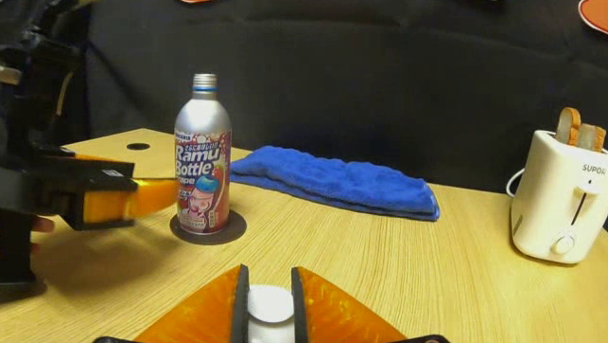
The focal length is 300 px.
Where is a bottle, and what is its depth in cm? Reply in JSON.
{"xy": [202, 120], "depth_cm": 29.0}
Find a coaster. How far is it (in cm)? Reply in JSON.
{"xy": [236, 225], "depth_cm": 36.4}
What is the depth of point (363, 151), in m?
0.550
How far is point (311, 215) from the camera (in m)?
0.404
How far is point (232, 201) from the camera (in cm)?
43.4
